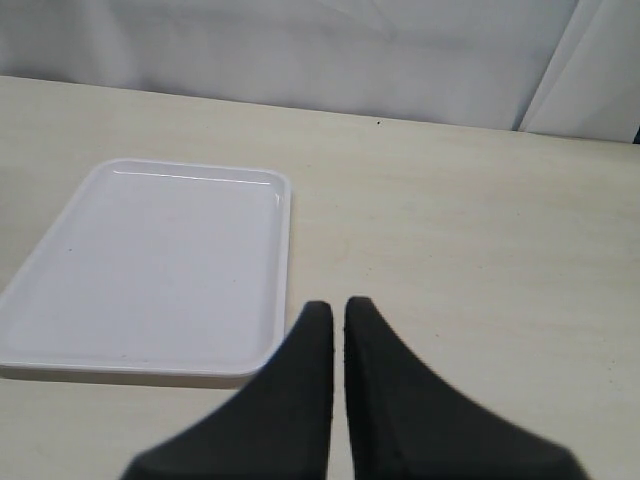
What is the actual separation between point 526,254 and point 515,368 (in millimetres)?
155

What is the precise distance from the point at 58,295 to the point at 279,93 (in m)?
0.45

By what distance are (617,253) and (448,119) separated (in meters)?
0.32

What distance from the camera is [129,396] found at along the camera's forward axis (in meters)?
0.32

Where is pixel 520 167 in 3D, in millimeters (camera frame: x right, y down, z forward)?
(264, -69, 649)

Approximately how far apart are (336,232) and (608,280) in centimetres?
25.8

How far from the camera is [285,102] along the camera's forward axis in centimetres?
73.7

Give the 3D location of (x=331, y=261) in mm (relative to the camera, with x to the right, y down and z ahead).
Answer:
(11, 37, 442)

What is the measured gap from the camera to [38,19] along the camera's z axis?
682 millimetres

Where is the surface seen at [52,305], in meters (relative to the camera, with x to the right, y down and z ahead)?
(-0.195, 0.062, 0.364)

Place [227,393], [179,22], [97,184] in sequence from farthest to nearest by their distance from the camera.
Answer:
[179,22] > [97,184] > [227,393]

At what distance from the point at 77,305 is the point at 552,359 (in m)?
0.36

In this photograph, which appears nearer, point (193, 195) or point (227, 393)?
point (227, 393)

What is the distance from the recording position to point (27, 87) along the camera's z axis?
684 millimetres

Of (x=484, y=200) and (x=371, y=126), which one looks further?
(x=371, y=126)

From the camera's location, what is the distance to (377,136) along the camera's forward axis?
683 millimetres

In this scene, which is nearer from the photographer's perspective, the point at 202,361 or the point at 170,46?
the point at 202,361

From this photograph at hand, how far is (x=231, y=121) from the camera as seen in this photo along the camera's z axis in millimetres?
669

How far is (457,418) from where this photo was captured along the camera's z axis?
0.07 metres

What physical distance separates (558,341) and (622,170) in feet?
1.30

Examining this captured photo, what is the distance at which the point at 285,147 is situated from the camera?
62.2cm

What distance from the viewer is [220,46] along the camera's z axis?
2.276ft

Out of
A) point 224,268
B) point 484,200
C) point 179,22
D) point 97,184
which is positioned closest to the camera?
point 224,268
